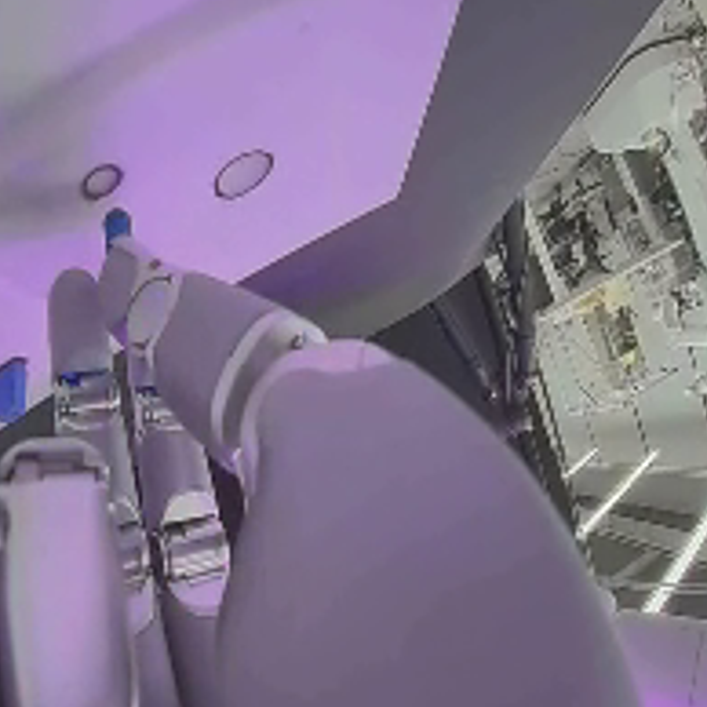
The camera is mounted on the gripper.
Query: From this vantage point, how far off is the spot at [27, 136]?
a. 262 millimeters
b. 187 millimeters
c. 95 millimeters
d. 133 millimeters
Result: c
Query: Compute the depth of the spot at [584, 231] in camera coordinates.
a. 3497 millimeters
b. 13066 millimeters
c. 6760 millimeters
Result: a
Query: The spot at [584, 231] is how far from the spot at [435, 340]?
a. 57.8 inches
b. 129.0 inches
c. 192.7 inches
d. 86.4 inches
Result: b
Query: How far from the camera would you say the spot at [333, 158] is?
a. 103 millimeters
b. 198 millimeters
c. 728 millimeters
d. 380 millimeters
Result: b
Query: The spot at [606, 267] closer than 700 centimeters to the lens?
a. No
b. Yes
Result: b
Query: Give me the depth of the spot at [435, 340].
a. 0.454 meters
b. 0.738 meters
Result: b
